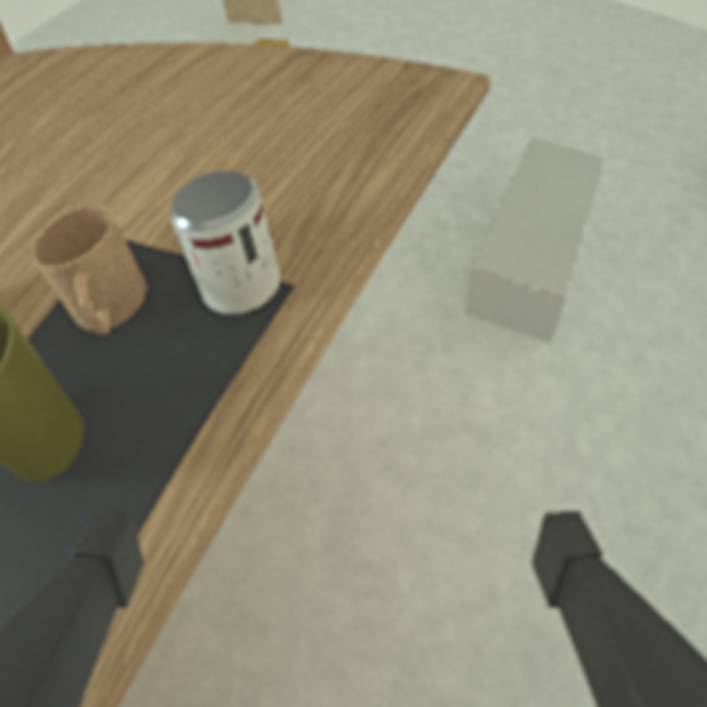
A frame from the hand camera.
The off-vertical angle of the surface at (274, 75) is 90°.
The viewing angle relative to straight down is 36°.
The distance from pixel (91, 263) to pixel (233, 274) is 126 millimetres.
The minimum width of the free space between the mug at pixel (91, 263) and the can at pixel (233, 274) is 62 millimetres.
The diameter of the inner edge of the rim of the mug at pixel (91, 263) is 77 millimetres.
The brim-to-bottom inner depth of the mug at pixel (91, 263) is 83 millimetres.
